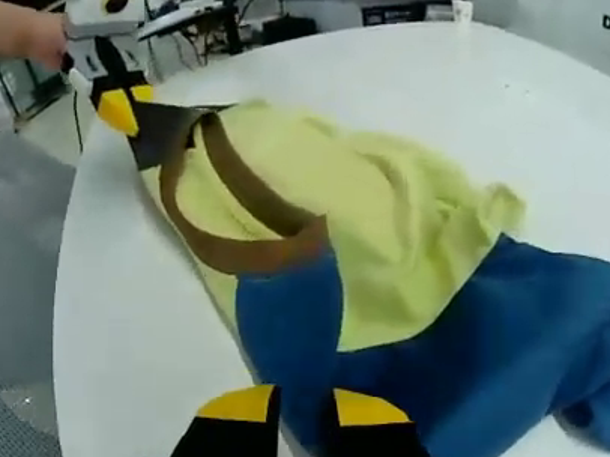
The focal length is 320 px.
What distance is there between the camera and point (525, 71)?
0.429m

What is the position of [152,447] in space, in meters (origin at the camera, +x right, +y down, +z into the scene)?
(-0.076, 0.109, 0.118)

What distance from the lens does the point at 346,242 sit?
0.166m

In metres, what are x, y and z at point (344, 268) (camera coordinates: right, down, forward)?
(0.021, 0.020, 0.163)

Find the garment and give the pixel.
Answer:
(397, 274)

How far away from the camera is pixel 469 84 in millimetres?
371

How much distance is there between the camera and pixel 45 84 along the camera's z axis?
435.2cm

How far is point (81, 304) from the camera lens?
0.623 feet

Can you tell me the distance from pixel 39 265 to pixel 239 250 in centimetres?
24.5

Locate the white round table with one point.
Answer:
(577, 93)

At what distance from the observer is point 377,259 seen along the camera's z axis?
0.519 feet

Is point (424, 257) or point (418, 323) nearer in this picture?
point (418, 323)

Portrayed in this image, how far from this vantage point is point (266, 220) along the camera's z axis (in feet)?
0.621

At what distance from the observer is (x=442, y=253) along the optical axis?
0.158 meters

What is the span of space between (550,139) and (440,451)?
0.333 meters

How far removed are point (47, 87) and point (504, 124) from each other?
7.333m

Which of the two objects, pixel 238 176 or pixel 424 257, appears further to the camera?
pixel 238 176

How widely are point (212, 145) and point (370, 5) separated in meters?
2.218
